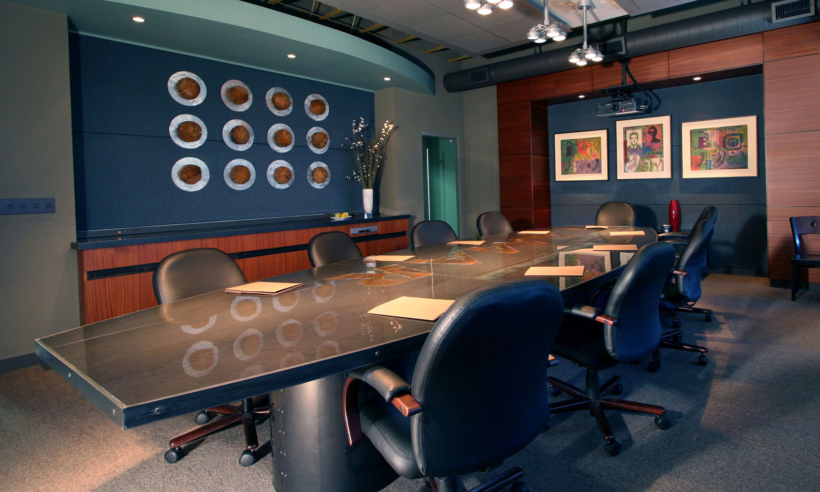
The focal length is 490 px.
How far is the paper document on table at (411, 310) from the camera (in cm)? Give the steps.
Endpoints: (368, 312), (454, 300)
Real size ≈ 34.8 cm
Apparent size = √((454 − 368)² + (312 − 300)²) = 87 px
Depth = focal length × real size / apparent size = 490 × 34.8 / 87 = 196.0 cm
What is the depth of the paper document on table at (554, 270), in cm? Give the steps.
Endpoints: (526, 270), (584, 270)
Real size ≈ 31.6 cm
Apparent size = 584 − 526 = 58 px
Depth = focal length × real size / apparent size = 490 × 31.6 / 58 = 267.0 cm
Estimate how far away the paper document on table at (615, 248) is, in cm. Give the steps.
Endpoints: (592, 248), (637, 248)
Real size ≈ 32.6 cm
Apparent size = 637 − 592 = 45 px
Depth = focal length × real size / apparent size = 490 × 32.6 / 45 = 355.0 cm
